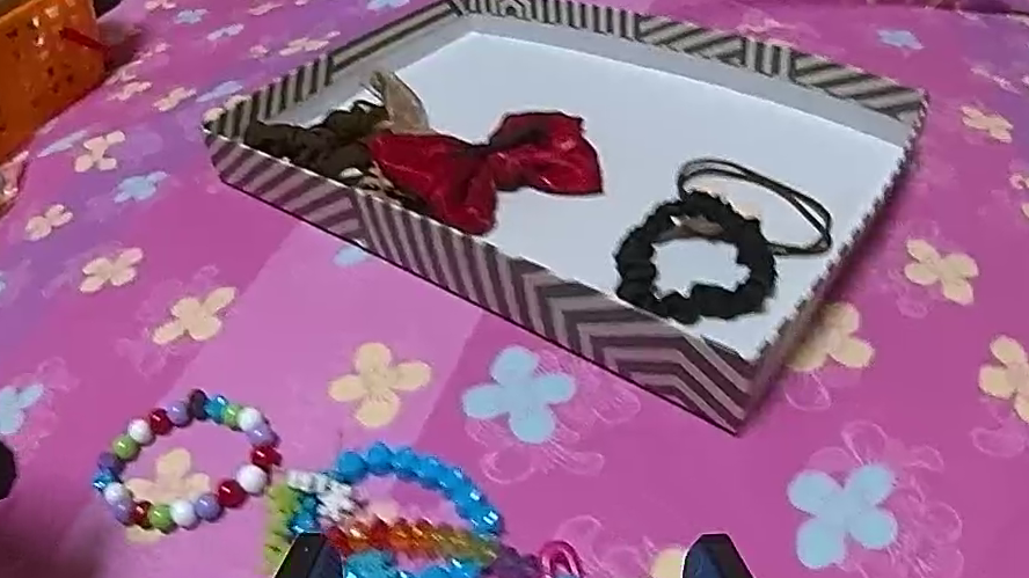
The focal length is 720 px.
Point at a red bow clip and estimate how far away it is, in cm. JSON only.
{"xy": [537, 150], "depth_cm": 32.7}
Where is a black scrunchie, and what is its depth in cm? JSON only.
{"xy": [703, 218], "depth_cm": 28.7}
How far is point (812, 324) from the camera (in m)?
0.251
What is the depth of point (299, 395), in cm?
26.2
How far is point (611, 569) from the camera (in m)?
0.198
